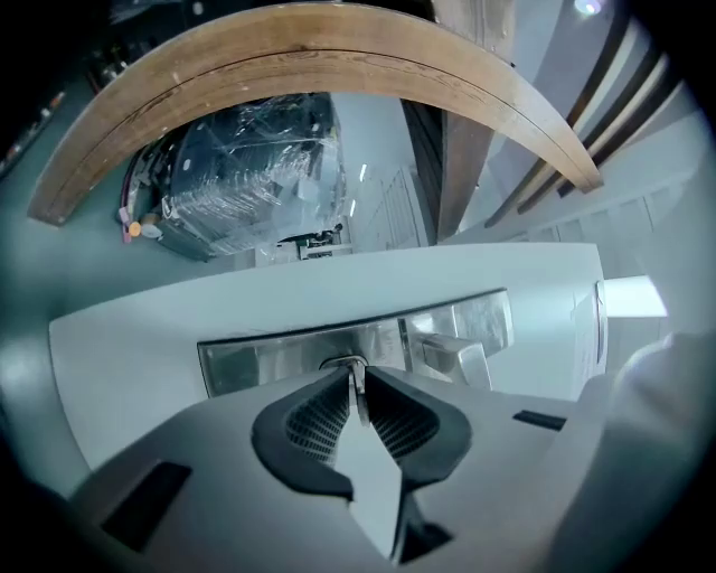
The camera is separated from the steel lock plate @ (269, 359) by 0.4 feet.
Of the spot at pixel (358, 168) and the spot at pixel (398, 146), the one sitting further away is the spot at pixel (358, 168).
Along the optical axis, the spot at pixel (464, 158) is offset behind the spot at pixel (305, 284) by 1.4 feet.
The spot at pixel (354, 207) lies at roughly 13.0 feet from the camera.
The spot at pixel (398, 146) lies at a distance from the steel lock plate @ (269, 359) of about 11.0 feet.
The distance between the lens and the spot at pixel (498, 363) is 0.5 feet.
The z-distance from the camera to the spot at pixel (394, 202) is 9.8 feet.
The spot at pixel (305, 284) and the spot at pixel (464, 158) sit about 2.8 feet from each other.
